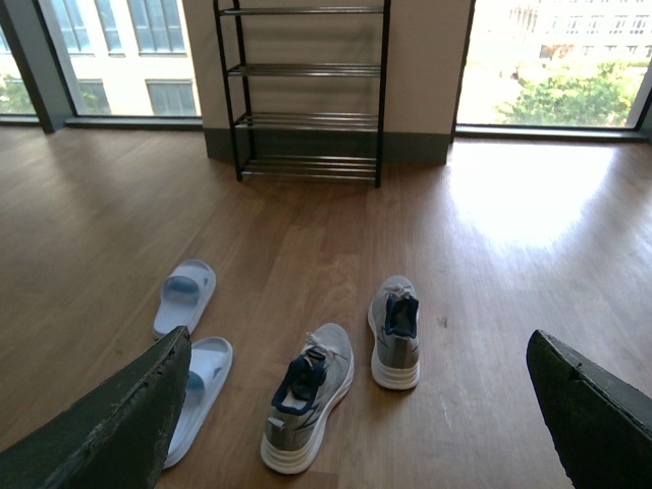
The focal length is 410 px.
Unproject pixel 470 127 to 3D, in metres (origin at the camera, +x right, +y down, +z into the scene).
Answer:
(0.631, -0.534, 1.774)

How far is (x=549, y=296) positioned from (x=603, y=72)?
4.403 feet

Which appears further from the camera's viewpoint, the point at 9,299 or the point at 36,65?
the point at 36,65

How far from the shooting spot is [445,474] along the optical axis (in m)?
0.583

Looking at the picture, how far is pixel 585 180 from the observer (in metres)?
1.405

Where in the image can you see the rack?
[306,123]

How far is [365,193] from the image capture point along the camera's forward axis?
135.9 centimetres

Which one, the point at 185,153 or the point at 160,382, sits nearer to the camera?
the point at 160,382

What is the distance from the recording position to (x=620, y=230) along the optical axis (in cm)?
112.4

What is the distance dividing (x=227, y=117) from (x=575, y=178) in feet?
4.160

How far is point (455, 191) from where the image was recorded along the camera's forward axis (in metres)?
1.356

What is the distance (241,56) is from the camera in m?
1.364

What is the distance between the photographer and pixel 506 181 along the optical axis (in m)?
1.410

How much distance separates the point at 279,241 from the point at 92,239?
511 mm

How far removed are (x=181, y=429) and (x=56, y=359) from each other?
337 millimetres

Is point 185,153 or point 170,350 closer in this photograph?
point 170,350

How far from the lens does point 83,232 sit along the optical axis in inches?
44.33

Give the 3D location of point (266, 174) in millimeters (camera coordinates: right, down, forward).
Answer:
(-218, -272, 1480)
